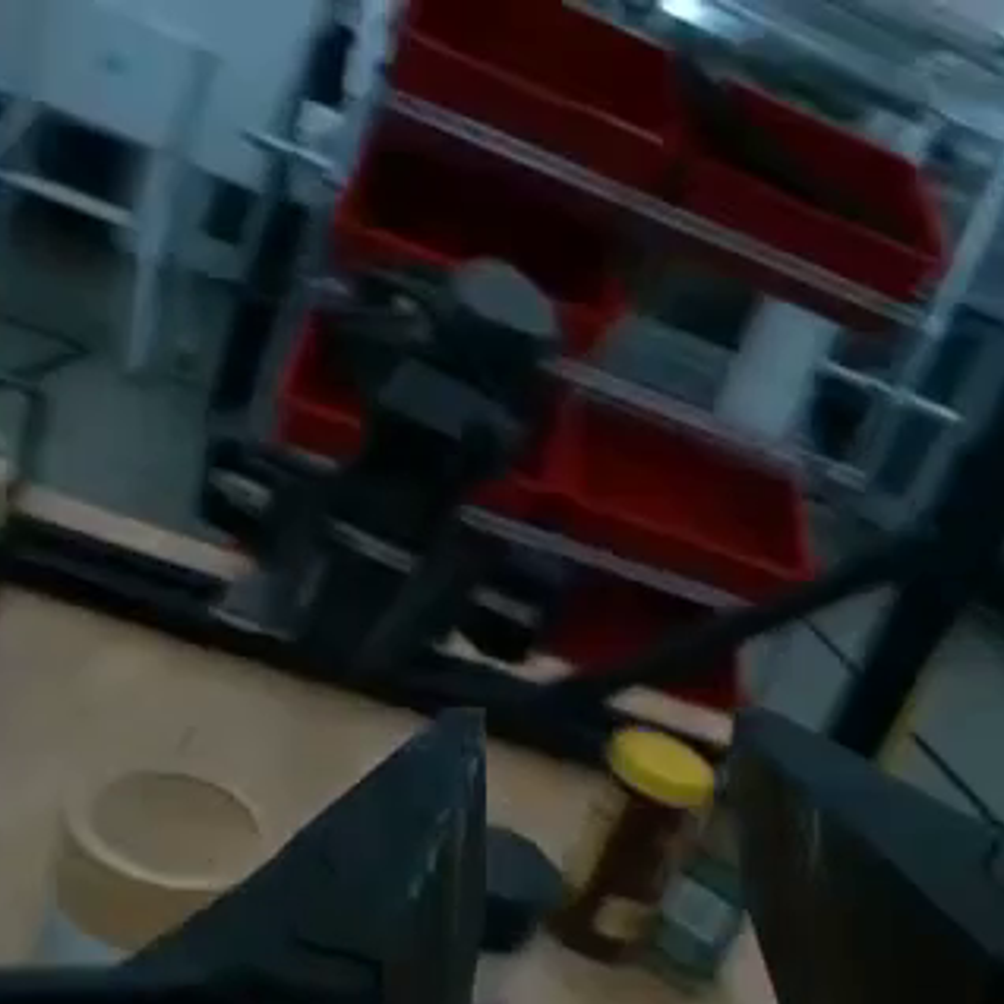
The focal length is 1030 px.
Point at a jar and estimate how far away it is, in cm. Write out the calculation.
Position in the image: (661, 778)
Opposite edges: (595, 958), (671, 737)
Apparent size = sqrt((671 - 595)^2 + (958 - 737)^2) = 234 px
True size ≈ 11.3 cm
Depth = focal length * true size / apparent size = 1030 * 11.3 / 234 = 49.7 cm
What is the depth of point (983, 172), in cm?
249.7
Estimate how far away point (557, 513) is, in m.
1.997
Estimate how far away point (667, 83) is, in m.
1.899
